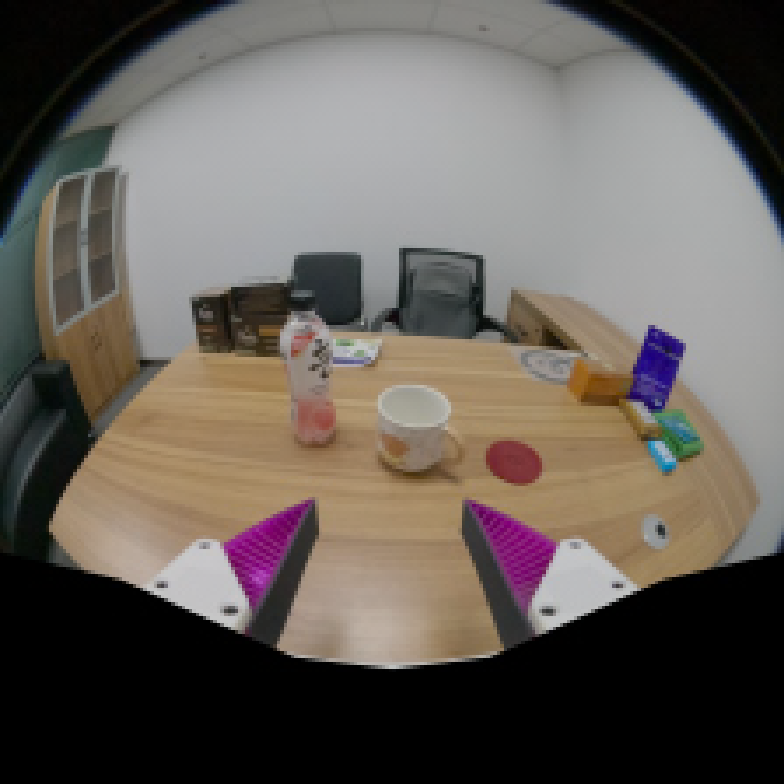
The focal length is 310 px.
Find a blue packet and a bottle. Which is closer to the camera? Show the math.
Blue packet: pixel (652, 390), depth ≈ 52.4 cm
Bottle: pixel (306, 341), depth ≈ 33.7 cm
Comparison: 33.7 < 52.4
Closer: bottle
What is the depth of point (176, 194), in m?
1.308
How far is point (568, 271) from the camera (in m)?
1.560
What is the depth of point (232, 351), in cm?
66.1
